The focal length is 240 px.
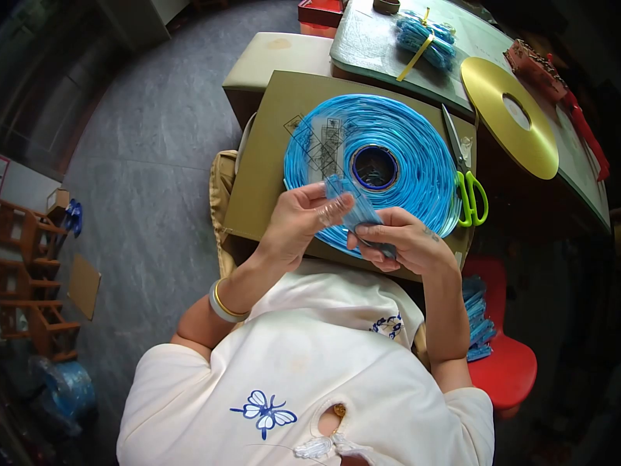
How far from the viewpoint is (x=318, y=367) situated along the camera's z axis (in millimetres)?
194

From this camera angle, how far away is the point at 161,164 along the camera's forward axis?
1047 mm

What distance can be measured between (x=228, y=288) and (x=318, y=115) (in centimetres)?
30.2

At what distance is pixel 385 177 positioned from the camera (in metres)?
0.393

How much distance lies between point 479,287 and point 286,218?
62.9 centimetres

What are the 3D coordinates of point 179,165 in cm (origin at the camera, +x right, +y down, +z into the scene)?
(-65.3, -34.6, 103.6)

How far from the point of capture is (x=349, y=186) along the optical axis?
240 mm

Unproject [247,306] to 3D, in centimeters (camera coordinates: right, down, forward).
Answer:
(-7.5, 8.8, 27.0)

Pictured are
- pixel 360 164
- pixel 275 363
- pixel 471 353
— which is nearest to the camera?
pixel 275 363

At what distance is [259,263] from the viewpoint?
0.237 meters

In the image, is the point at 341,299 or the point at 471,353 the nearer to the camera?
the point at 341,299

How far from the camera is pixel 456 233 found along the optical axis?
0.393 m

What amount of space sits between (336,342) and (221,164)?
0.363m

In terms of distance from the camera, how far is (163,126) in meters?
1.102

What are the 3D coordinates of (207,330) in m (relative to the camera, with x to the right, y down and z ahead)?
(-0.134, 0.128, 0.274)

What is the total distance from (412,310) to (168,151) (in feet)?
4.253

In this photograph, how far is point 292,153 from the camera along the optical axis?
365mm

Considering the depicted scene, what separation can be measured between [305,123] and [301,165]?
5.54 inches

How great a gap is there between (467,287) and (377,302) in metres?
0.401

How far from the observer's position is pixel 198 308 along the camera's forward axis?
0.897ft

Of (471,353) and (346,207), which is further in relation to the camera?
(471,353)

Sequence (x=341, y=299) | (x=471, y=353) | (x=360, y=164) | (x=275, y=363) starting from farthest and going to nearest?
1. (x=471, y=353)
2. (x=360, y=164)
3. (x=341, y=299)
4. (x=275, y=363)
